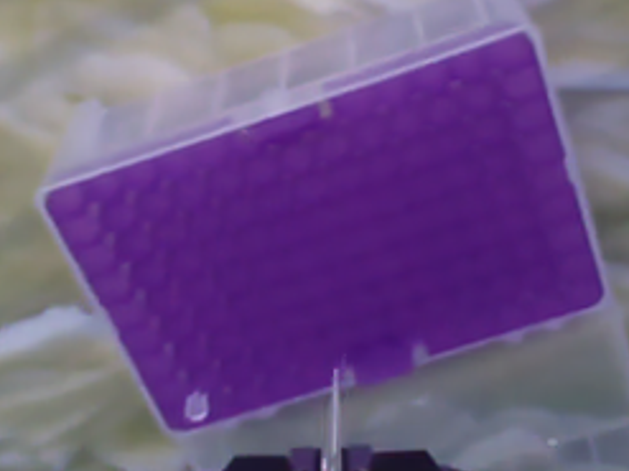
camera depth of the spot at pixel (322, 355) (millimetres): 294
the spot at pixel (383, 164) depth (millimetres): 265
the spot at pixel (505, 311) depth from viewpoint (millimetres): 288
